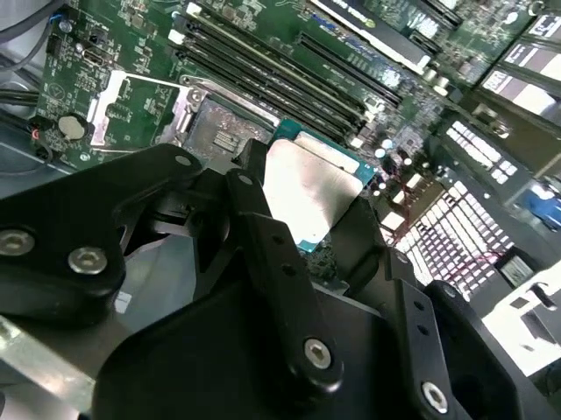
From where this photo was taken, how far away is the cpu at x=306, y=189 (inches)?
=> Roughly 6.1 in from the viewpoint.
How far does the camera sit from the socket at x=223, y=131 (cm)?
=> The socket at x=223, y=131 sits about 28.0 cm away.
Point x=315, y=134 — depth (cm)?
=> Around 14.3 cm.
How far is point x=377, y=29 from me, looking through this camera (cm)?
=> Roughly 17.9 cm from the viewpoint.
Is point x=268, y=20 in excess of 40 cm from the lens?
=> no
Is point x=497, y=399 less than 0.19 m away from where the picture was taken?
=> yes
